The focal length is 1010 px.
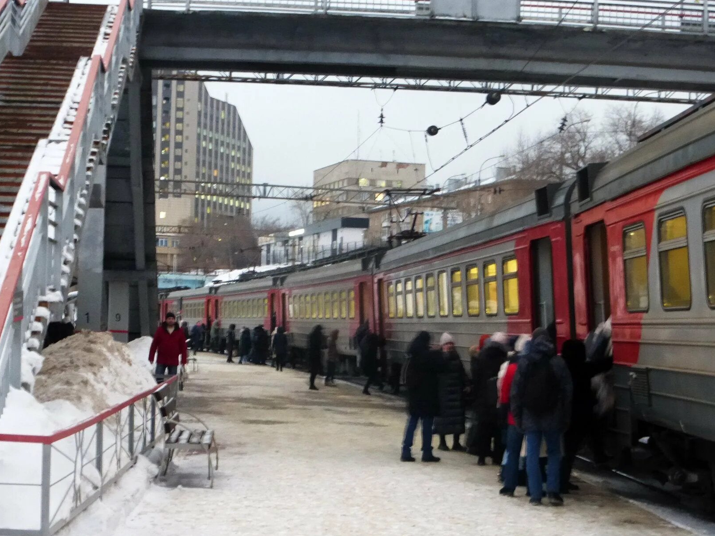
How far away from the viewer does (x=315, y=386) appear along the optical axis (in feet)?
81.6

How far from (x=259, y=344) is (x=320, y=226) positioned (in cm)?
3933

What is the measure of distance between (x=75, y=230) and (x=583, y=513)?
732 cm

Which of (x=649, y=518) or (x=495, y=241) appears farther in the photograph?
(x=495, y=241)

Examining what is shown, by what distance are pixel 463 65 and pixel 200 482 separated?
47.1 feet

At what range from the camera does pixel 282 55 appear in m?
22.5

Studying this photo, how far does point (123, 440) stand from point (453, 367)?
466 cm

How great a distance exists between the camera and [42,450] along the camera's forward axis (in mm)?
6806

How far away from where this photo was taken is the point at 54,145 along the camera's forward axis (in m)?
14.5

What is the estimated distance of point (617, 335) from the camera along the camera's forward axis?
33.7 feet

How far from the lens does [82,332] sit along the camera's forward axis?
55.8ft

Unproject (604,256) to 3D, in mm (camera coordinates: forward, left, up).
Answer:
(11367, -2791, 127)

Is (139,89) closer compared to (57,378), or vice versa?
(57,378)

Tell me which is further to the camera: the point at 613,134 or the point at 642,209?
the point at 613,134

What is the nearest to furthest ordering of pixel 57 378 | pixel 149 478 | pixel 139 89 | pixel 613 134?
pixel 149 478 → pixel 57 378 → pixel 139 89 → pixel 613 134

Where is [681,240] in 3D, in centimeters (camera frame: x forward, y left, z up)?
(867, -279, 23)

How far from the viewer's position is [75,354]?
13.9 m

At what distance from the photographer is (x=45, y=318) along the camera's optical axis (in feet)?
34.2

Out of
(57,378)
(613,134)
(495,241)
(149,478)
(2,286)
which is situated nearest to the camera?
(2,286)

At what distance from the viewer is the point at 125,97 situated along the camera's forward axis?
914 inches

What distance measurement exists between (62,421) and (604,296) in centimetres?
598

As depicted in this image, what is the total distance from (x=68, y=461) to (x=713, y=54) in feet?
62.9

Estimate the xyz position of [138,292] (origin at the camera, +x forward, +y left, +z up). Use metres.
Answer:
(30.63, 6.66, -0.76)
